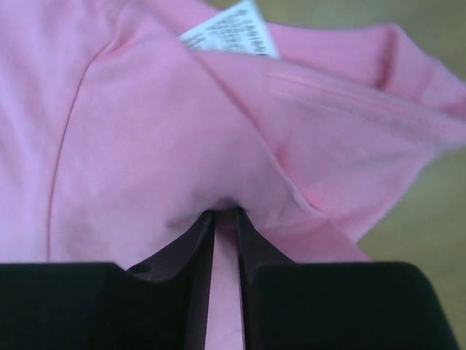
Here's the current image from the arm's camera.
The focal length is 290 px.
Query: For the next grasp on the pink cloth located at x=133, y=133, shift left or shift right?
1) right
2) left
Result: 2) left
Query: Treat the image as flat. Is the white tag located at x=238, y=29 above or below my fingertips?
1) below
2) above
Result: 2) above
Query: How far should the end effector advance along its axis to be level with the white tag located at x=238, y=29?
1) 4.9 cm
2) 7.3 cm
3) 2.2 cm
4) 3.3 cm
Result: 1) 4.9 cm
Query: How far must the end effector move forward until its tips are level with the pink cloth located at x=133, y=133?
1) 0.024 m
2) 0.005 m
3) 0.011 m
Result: 1) 0.024 m
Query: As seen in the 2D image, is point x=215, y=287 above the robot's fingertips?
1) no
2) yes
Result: 1) no
